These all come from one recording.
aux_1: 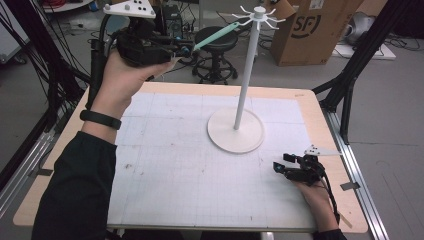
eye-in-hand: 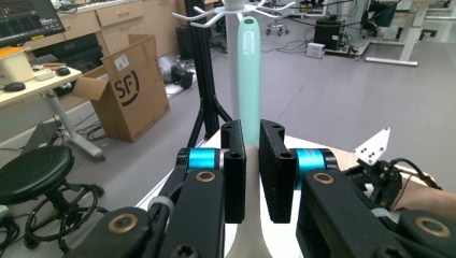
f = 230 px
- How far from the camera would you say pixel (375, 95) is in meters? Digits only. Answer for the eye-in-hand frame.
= 2.08
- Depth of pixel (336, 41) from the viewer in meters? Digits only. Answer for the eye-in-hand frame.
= 2.87
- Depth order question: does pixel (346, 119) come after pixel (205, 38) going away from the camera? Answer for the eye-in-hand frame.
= Yes
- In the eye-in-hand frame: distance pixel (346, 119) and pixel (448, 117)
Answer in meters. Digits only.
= 0.73
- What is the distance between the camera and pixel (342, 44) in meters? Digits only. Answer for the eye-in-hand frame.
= 2.94
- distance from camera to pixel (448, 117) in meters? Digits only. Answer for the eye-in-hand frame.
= 1.75
